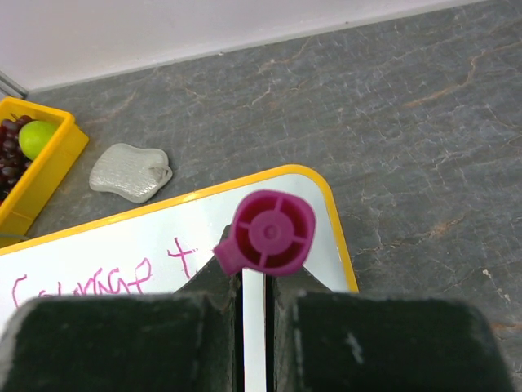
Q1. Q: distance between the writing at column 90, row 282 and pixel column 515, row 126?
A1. 45.4 centimetres

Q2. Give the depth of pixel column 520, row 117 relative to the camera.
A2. 35.4 centimetres

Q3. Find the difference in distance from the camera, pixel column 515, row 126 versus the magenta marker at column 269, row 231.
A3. 28.2 centimetres

